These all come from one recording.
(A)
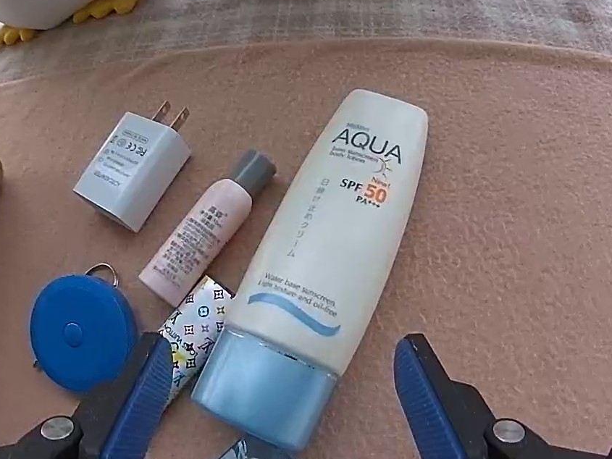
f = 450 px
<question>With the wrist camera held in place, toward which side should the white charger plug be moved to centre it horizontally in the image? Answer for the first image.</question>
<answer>right</answer>
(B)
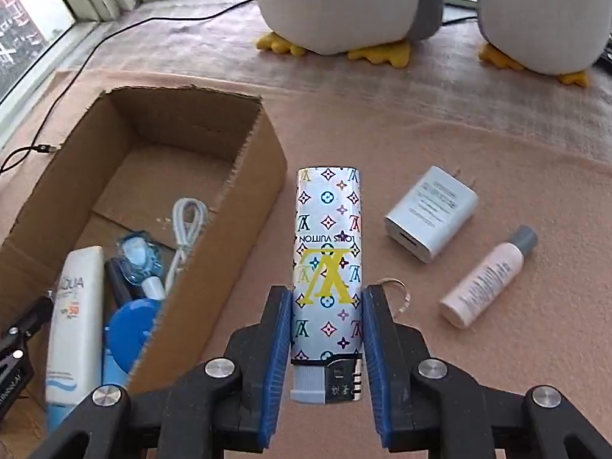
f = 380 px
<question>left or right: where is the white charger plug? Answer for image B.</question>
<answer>right</answer>
